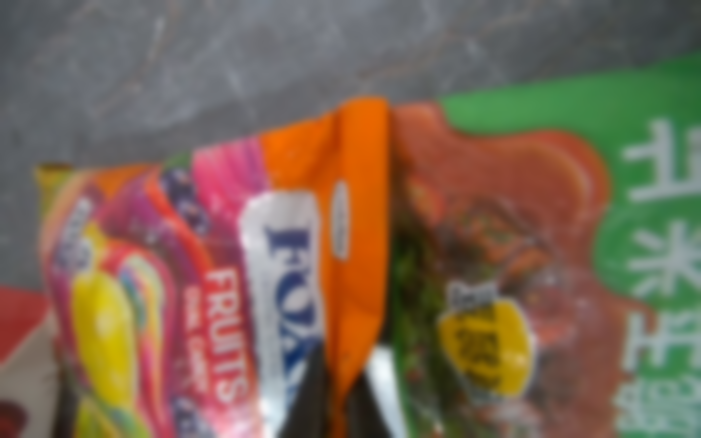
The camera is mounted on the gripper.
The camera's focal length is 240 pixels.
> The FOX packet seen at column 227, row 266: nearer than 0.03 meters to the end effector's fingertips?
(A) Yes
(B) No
(B) No
